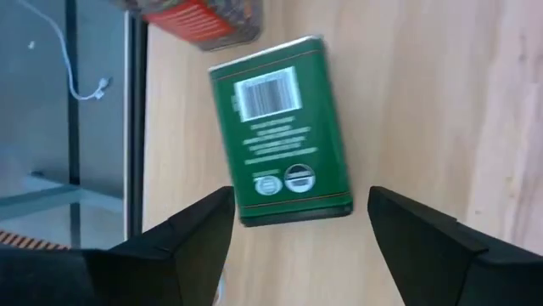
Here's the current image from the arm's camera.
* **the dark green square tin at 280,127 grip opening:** 6cm
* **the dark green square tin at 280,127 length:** 8cm
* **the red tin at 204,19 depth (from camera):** 12cm
